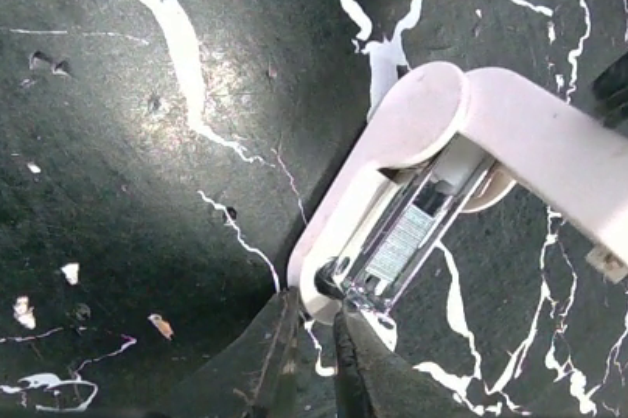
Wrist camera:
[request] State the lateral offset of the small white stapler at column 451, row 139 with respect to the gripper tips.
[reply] 2.9 cm to the right
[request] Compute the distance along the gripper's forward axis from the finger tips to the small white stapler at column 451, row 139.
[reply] 1.6 cm
